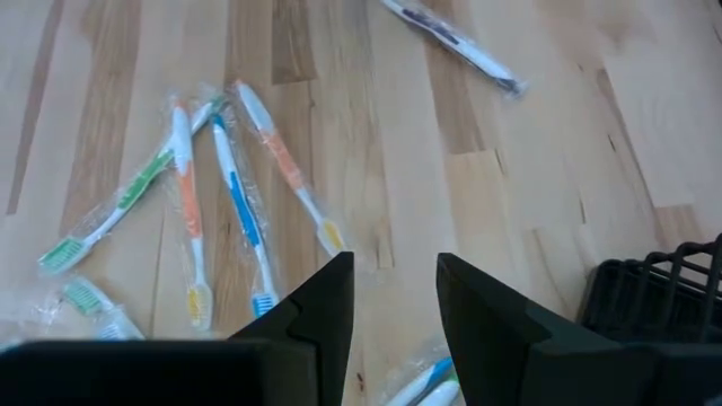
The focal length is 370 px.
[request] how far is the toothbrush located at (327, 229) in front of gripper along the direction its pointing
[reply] About 0.141 m
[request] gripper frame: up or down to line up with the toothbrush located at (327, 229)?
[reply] Down
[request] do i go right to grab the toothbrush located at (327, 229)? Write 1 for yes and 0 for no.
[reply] 0
